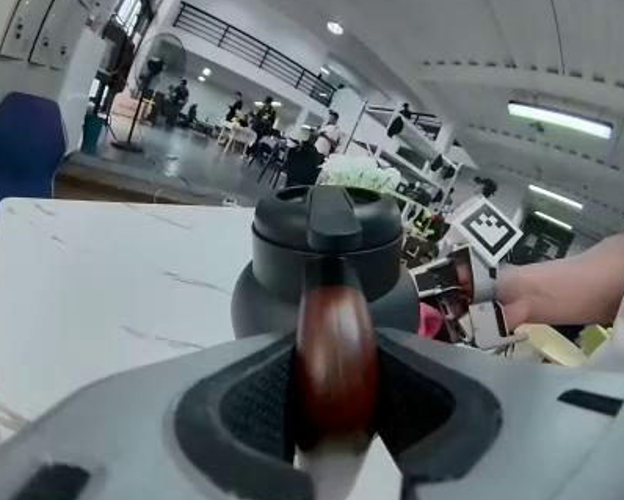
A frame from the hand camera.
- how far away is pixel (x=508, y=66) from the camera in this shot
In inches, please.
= 63.9
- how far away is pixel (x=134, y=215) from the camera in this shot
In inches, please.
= 16.7
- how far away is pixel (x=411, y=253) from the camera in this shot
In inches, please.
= 115.1
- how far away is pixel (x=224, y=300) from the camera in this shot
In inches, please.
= 13.9
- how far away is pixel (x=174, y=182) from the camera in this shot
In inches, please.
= 86.7
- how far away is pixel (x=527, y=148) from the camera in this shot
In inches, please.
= 114.8
